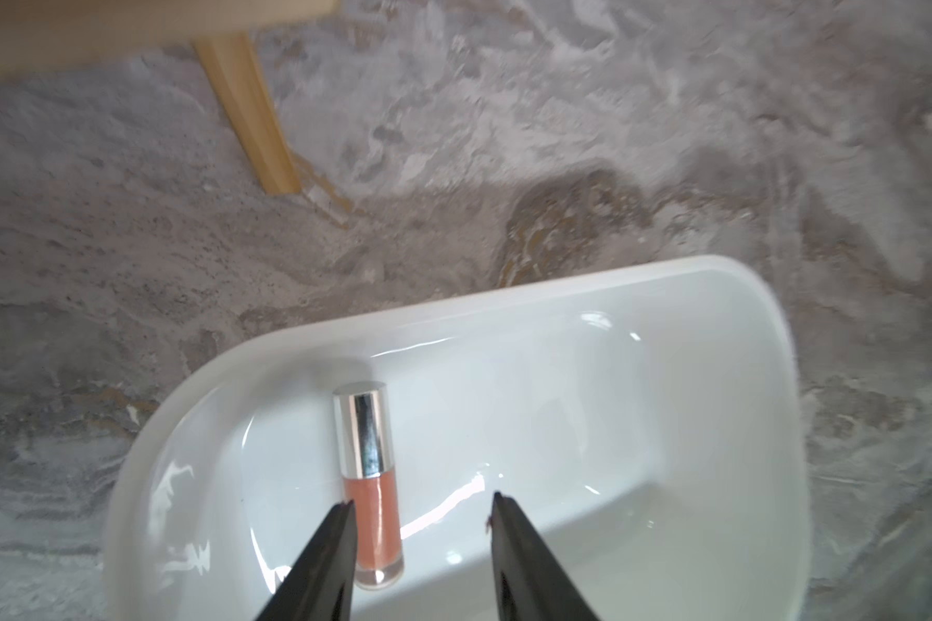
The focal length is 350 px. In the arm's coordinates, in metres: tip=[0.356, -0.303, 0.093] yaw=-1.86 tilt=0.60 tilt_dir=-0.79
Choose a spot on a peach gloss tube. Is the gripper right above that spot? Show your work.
Peach gloss tube: at (367, 481)
Where the gripper would land: (388, 460)
Gap right in the picture ~ -0.008 m
Gap up in the picture ~ -0.007 m
Picture right, in the arm's axes = (cos(yaw), sin(yaw)) = (cos(-1.86), sin(-1.86)) = (-0.285, -0.958)
Picture up, in the arm's axes = (-sin(yaw), cos(yaw)) = (0.958, -0.285)
Move = gap right * picture right + gap up * picture up = -0.008 * (-0.285, -0.958) + (-0.007) * (0.958, -0.285) = (-0.004, 0.010) m
Goal = tip + move = (0.356, -0.303) + (-0.004, 0.010) = (0.352, -0.293) m
Length of the move = sqrt((-0.004)**2 + 0.010**2) = 0.011 m
Lined up (within 0.02 m)? 0.011 < 0.02, so yes
